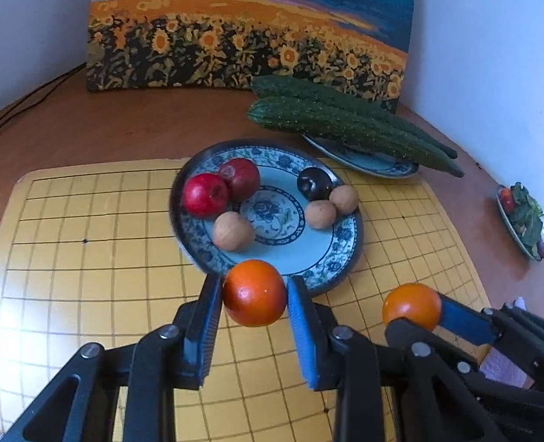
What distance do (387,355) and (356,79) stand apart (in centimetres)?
39.8

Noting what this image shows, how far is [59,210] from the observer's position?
0.512ft

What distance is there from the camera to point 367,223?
0.750 ft

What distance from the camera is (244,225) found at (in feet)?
0.534

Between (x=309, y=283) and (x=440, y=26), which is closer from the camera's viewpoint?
(x=309, y=283)

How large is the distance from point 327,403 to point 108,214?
19.9 cm

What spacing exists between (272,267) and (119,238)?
0.367 ft

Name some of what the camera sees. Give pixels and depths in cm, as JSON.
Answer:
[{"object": "table", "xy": [112, 127], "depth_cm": 23.1}, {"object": "blue-patterned plate", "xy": [332, 260], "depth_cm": 18.7}, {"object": "dark plum-like fruit", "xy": [314, 183], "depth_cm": 20.2}, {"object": "deep-orange fruit", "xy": [254, 292], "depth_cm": 11.1}]

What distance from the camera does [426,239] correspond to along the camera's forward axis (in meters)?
0.239

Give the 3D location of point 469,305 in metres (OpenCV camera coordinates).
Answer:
(0.204, 0.087, 0.203)

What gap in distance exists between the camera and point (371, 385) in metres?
0.056

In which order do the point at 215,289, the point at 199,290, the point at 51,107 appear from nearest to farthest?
the point at 215,289
the point at 199,290
the point at 51,107

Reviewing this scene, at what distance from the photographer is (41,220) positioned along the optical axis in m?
0.146

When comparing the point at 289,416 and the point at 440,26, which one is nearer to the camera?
the point at 289,416

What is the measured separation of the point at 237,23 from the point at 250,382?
1.225 feet

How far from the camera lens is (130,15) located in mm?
216

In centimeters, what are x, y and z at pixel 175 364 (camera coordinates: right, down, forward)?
(-2.8, 4.3, 6.7)

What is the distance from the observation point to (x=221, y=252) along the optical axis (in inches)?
6.74
